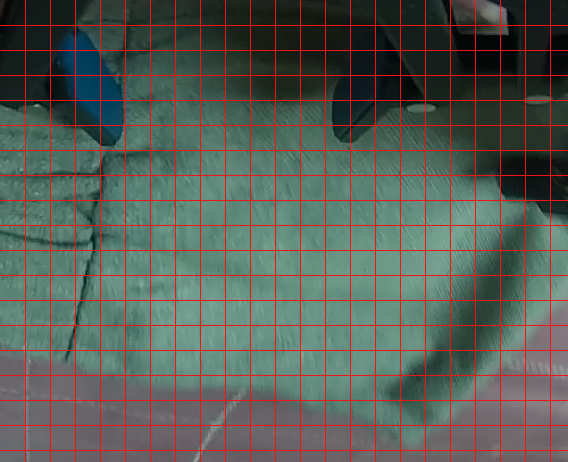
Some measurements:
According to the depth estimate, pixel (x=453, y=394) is 30 cm from the camera.
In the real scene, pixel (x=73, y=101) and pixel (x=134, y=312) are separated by 15 cm, point to point.
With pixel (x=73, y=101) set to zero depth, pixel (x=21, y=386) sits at 24 cm.
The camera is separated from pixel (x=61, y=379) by 34 cm.
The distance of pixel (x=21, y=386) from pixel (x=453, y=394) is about 30 cm.
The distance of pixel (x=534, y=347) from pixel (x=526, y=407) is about 10 cm.
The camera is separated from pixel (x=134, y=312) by 23 cm.
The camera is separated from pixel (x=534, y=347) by 34 cm.
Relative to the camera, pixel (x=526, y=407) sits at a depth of 41 cm.
